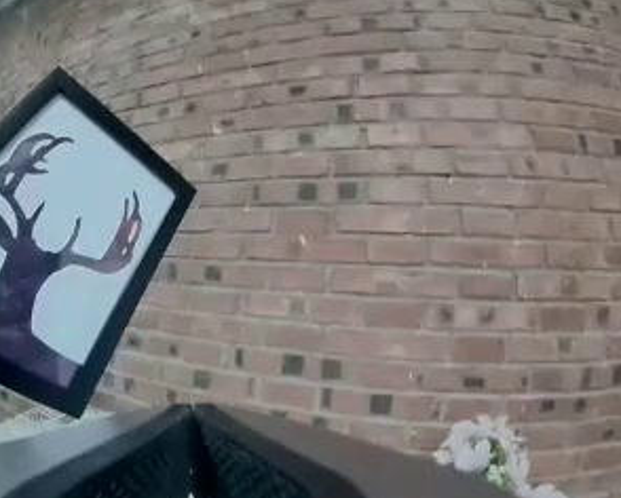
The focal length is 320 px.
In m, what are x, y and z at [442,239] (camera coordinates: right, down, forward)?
(0.258, -0.018, 0.645)

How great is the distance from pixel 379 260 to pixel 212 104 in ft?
1.740

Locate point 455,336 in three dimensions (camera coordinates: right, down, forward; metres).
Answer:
(0.283, 0.163, 0.621)

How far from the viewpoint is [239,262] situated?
2.196 ft

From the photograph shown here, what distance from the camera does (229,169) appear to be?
69.7 cm

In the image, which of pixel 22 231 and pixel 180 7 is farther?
pixel 180 7

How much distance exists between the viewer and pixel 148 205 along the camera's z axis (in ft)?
0.655

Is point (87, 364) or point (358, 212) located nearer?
point (87, 364)

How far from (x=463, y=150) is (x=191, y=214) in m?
0.602

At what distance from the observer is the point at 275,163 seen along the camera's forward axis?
2.263 feet

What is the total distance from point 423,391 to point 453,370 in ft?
0.224

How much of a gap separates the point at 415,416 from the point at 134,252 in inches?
24.48

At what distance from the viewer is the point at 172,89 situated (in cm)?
74.0

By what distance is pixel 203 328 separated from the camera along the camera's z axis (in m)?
0.656

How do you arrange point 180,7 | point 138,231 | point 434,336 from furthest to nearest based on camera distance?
point 180,7 > point 434,336 > point 138,231

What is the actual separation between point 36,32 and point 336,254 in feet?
4.968

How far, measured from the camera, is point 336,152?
68.2 cm

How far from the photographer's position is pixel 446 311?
628 millimetres

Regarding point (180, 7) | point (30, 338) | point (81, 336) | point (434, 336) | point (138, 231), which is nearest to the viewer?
point (30, 338)

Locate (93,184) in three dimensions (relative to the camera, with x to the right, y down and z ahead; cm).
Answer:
(-13.6, -4.4, 16.9)

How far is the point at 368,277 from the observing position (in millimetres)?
647

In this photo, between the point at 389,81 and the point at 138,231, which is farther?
the point at 389,81

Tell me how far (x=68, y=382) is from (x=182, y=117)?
2.437 feet
